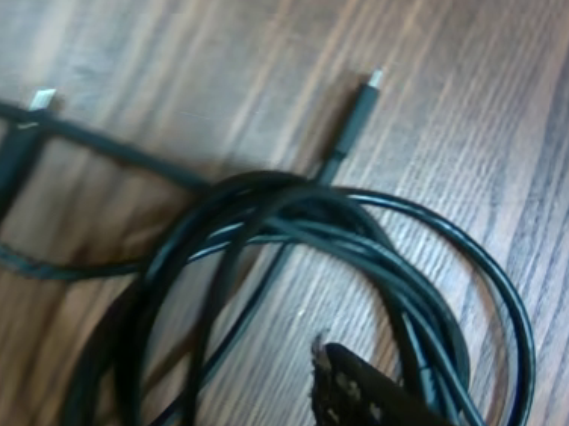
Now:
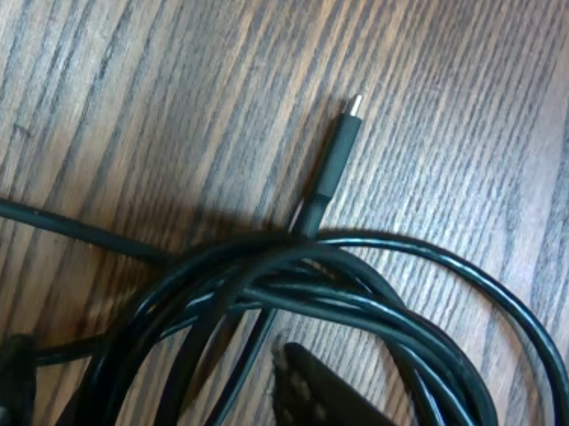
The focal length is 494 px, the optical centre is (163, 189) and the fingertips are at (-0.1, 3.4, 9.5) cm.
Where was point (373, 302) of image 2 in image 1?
[375, 246]
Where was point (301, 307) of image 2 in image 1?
[316, 242]
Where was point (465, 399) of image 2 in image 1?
[444, 341]
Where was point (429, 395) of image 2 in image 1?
[412, 335]
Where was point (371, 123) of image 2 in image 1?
[384, 98]
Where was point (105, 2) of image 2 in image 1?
out of view
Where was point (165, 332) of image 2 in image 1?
[200, 253]
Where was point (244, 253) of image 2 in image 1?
[271, 187]
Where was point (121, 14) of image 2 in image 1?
out of view
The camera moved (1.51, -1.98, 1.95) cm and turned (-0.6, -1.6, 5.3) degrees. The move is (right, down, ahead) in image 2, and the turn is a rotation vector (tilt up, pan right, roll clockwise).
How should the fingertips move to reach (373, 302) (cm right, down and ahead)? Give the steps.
Match in image 1: (375, 246)
Lens distortion: small
Without the rotation = (375, 246) rotated by (0.6, 1.6, -5.3) degrees = (396, 221)
Disparity in y = 221 - 302 = -81 px
Pixels from centre = 221 - 189 = 32 px
Depth = (focal length * move down - pixels from centre * move ahead) / disparity = (494 * (-1.98) - 32 * 1.95) / (-81) = (-978.12 - 62.4) / (-81) = -1040.52 / (-81) = 12.8 cm
Right of the camera = (x - centre x) * depth / focal length = (373 - 163) * 12.8 / 494 = 5.4 cm
Down from the camera = (y - centre y) * depth / focal length = (302 - 189) * 12.8 / 494 = 2.9 cm
From the fingertips = (right, down, depth) - fingertips = (5.4, 2.9, 12.8) - (-0.1, 3.4, 9.5) = (5.5, -0.5, 3.3) cm
Between the fingers? no
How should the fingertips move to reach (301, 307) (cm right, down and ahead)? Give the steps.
Match in image 1: (316, 242)
Lens distortion: small
Without the rotation = (316, 242) rotated by (0.6, 1.6, -5.3) degrees = (335, 222)
Disparity in y = 222 - 307 = -85 px
Pixels from centre = 222 - 189 = 33 px
Depth = (focal length * move down - pixels from centre * move ahead) / disparity = (494 * (-1.98) - 33 * 1.95) / (-85) = (-978.12 - 64.35) / (-85) = -1042.47 / (-85) = 12.3 cm
Right of the camera = (x - centre x) * depth / focal length = (301 - 163) * 12.3 / 494 = 3.4 cm
Down from the camera = (y - centre y) * depth / focal length = (307 - 189) * 12.3 / 494 = 2.9 cm
From the fingertips = (right, down, depth) - fingertips = (3.4, 2.9, 12.3) - (-0.1, 3.4, 9.5) = (3.5, -0.5, 2.8) cm
Between the fingers? no
